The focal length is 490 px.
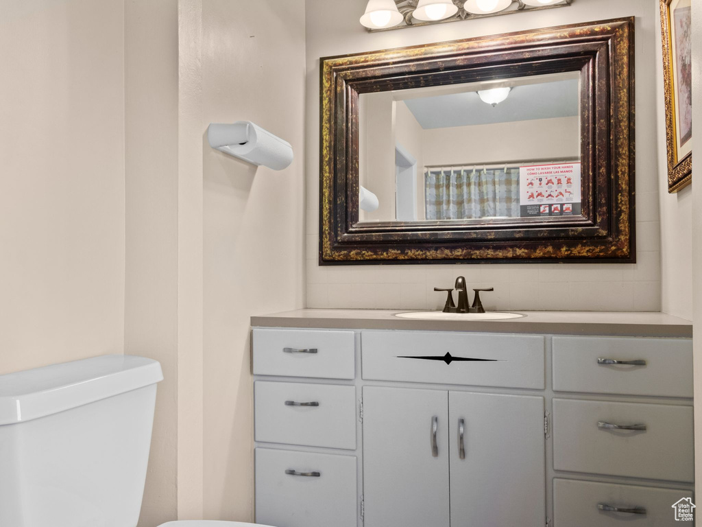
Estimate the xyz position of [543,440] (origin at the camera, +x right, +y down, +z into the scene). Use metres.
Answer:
(0.57, 0.53, 1.45)

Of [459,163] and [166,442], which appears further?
[459,163]

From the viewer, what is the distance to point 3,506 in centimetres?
81

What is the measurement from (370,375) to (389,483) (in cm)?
35

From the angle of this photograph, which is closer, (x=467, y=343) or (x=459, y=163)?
(x=467, y=343)

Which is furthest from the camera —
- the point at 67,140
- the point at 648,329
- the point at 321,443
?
the point at 321,443

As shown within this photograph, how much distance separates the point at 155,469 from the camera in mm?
1287

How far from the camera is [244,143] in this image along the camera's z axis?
1.43 metres

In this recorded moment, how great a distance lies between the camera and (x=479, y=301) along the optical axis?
190 cm

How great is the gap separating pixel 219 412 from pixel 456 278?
107 cm

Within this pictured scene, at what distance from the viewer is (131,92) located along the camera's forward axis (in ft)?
4.30

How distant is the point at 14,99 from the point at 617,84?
6.36ft

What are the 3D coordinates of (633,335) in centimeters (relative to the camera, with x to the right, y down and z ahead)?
(81, 21, 140)

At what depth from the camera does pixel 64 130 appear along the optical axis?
1.13 m

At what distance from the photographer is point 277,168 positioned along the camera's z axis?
166cm

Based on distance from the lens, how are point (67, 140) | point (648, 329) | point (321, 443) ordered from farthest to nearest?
point (321, 443)
point (648, 329)
point (67, 140)

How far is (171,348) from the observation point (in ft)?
4.21

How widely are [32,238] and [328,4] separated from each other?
1724 mm

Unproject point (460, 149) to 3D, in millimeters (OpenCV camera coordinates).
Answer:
(459, -479, 2043)

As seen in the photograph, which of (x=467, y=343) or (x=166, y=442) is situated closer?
(x=166, y=442)

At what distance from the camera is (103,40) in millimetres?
1254

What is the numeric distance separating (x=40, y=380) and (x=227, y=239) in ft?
2.36

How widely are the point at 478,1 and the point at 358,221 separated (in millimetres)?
1012
